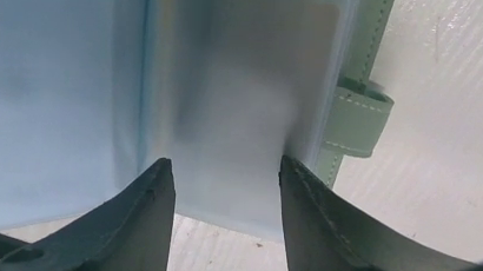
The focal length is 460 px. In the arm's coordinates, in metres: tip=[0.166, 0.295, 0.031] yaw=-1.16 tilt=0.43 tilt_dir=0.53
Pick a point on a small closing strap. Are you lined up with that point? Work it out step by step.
Small closing strap: at (362, 124)
Going straight down, the gripper lands at: (227, 153)
Error right in the picture ≈ 0.047 m
Error up in the picture ≈ 0.007 m
Picture right, in the arm's axes = (cos(yaw), sin(yaw)) = (cos(-1.16), sin(-1.16)) = (0.399, -0.917)
Picture up, in the arm's axes = (-sin(yaw), cos(yaw)) = (0.917, 0.399)
Move = error right * picture right + error up * picture up = 0.047 * (0.399, -0.917) + 0.007 * (0.917, 0.399) = (0.025, -0.040) m
Goal = tip + move = (0.166, 0.295) + (0.025, -0.040) = (0.191, 0.255) m
Distance to move = sqrt(0.025^2 + (-0.040)^2) = 0.047 m
Lined up (within 0.02 m)? 0.047 >= 0.02, so no
